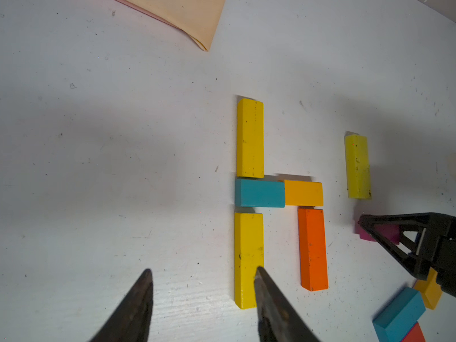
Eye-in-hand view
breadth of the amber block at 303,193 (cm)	2.9
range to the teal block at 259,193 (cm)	22.1
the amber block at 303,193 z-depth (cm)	24.2
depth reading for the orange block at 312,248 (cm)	23.5
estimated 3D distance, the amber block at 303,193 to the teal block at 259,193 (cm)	6.6
